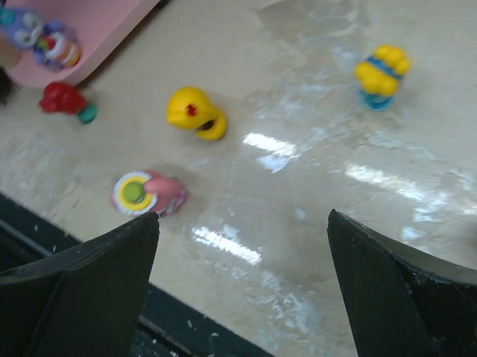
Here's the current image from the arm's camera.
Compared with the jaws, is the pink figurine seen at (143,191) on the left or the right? left
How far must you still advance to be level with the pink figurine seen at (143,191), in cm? 5.2 centimetres
